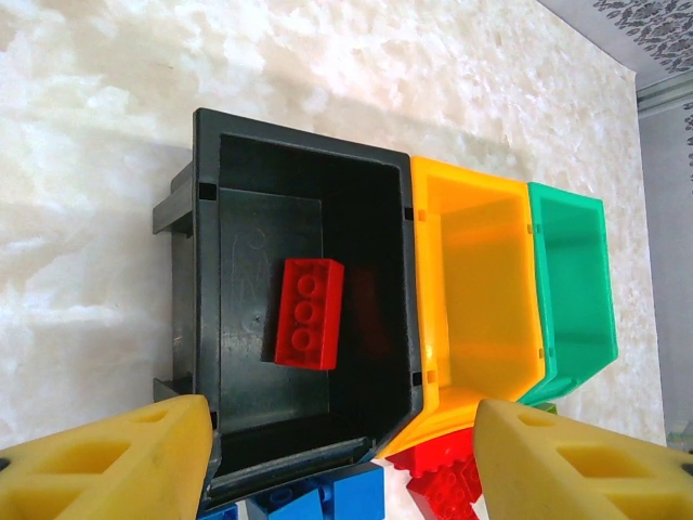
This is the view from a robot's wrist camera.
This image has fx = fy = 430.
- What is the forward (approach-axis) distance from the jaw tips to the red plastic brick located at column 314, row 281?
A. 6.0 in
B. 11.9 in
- A. 6.0 in
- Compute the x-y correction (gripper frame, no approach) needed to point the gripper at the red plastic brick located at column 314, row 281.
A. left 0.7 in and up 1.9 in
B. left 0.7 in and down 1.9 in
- B. left 0.7 in and down 1.9 in
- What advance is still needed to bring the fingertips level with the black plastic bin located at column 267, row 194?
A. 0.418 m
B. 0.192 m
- B. 0.192 m
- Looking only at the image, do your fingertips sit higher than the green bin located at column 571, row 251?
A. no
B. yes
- A. no
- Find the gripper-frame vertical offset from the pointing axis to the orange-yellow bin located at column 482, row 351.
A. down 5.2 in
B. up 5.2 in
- A. down 5.2 in
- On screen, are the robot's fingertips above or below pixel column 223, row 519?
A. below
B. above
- B. above
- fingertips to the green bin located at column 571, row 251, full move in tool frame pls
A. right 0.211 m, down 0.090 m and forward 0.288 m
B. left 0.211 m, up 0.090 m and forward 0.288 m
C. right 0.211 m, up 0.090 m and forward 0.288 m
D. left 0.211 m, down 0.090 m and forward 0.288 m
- A. right 0.211 m, down 0.090 m and forward 0.288 m
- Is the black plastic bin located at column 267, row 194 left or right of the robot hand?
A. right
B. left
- B. left
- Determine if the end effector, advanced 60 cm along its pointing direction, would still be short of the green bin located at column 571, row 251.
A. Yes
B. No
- B. No
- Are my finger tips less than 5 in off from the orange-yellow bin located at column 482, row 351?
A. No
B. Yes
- A. No
